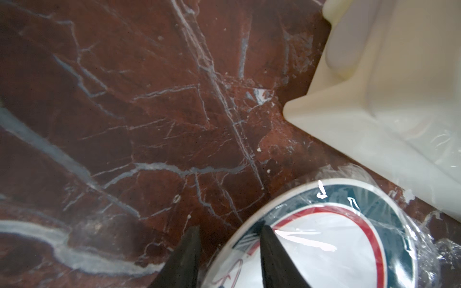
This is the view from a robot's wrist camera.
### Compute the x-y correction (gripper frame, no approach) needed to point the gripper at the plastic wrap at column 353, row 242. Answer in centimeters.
Right by 9.0 cm and down by 2.5 cm.

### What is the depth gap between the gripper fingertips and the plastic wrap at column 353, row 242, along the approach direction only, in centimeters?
1.2 cm.

